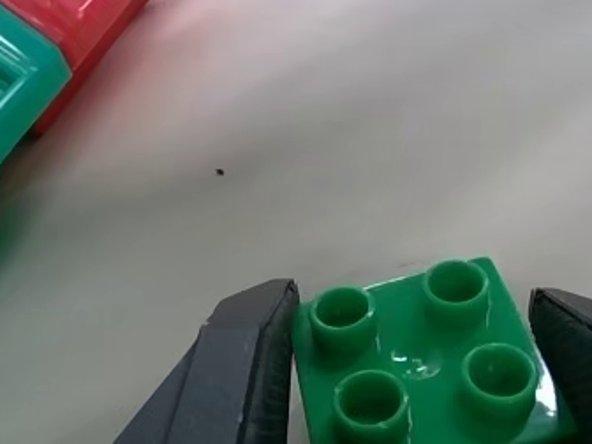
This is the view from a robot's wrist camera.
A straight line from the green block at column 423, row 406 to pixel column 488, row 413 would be 9mm long.
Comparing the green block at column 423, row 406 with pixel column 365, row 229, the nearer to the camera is the green block at column 423, row 406.
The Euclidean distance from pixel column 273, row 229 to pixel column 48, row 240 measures 52mm.
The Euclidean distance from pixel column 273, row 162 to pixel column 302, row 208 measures 20mm.
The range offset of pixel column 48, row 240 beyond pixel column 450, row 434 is 78mm.
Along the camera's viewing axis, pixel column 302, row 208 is 150mm out.
